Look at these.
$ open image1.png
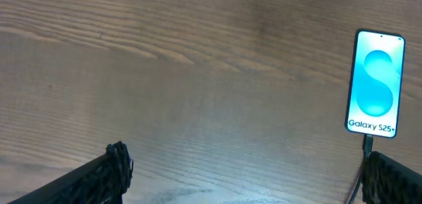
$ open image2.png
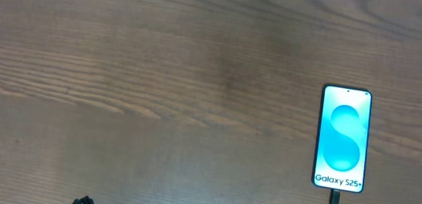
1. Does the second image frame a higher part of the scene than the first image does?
yes
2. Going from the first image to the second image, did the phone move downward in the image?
yes
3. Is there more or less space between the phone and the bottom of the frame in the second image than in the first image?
less
